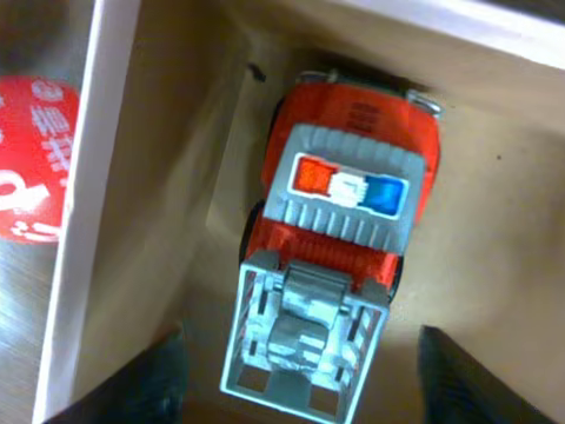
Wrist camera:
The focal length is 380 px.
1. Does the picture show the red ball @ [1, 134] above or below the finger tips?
The red ball @ [1, 134] appears above the finger tips in the picture.
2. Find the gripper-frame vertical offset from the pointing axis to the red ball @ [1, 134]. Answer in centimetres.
Shift 4.2 cm up.
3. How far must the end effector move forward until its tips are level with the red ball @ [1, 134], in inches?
That'd be 2.1 in.
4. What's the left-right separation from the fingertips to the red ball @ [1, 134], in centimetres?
It's 9.7 cm to the left.
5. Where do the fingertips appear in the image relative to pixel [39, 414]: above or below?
The fingertips appear above pixel [39, 414] in the image.
